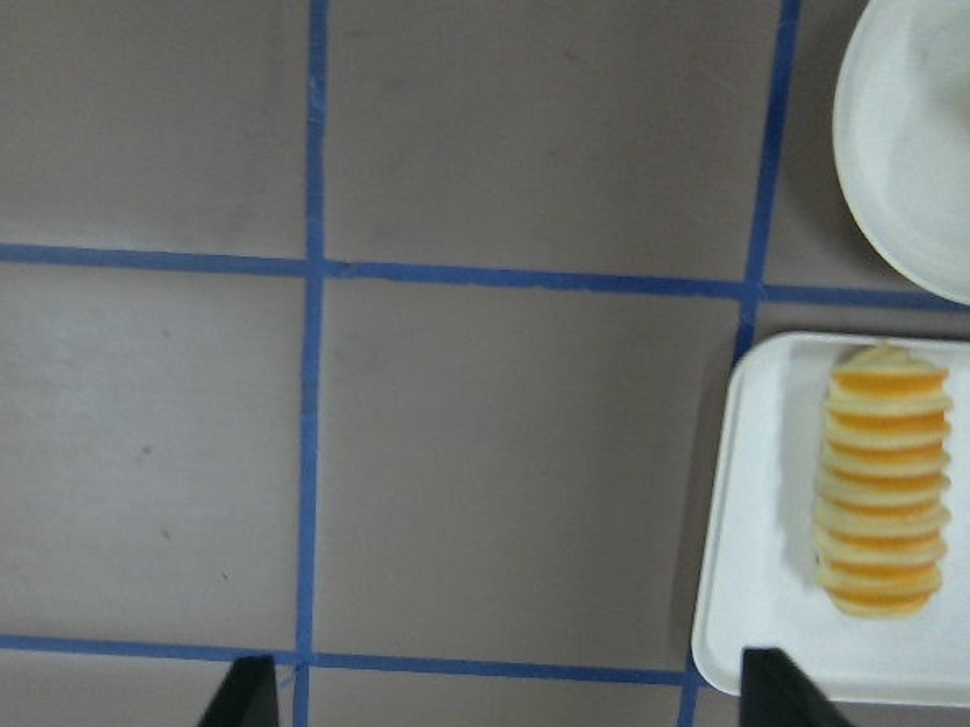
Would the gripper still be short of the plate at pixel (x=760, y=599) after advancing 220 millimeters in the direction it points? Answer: yes
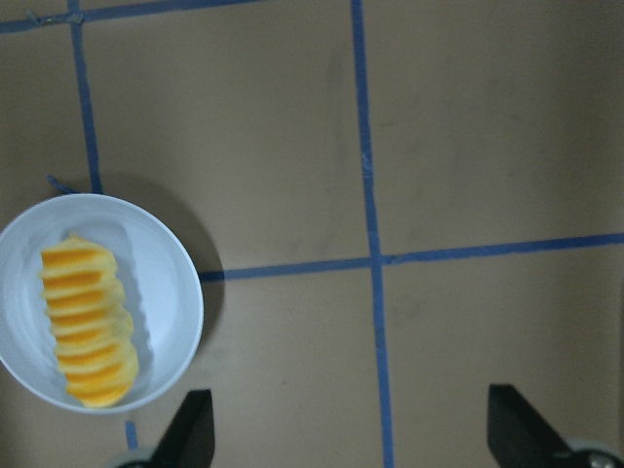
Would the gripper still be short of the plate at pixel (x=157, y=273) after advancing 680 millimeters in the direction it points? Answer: no
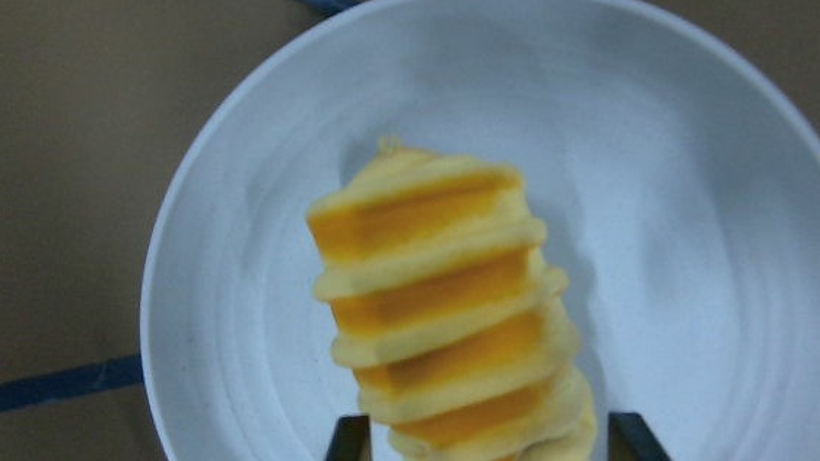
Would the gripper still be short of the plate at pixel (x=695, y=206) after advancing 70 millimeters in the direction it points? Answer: no
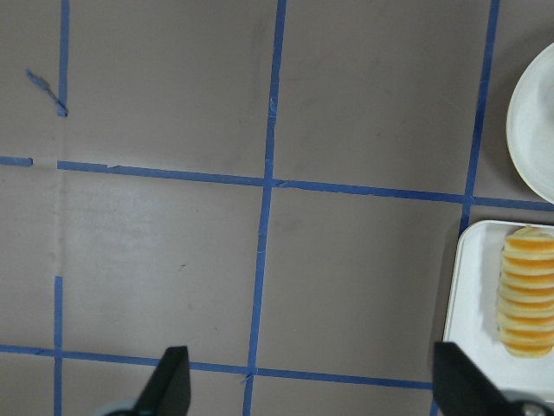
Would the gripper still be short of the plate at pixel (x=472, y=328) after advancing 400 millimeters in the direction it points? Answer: no
